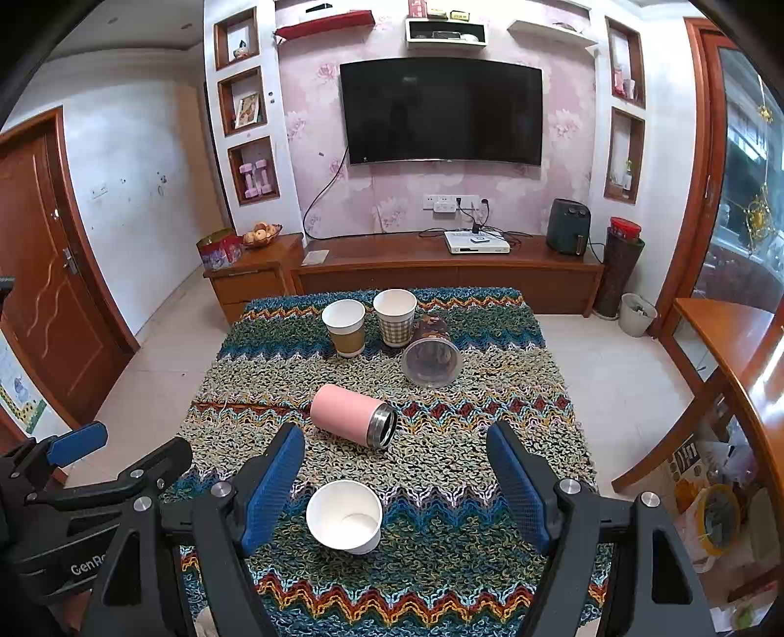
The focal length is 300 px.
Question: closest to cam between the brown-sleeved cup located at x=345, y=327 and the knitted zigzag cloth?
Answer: The knitted zigzag cloth

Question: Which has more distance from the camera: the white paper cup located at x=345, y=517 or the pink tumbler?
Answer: The pink tumbler

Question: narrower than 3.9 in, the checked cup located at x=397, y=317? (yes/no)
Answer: Yes

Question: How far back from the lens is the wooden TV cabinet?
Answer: 58.1 in

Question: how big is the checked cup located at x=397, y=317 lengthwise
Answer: 4.1 in

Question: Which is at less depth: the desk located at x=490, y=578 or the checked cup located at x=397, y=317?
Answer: The desk

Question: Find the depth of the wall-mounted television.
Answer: 48.2 in

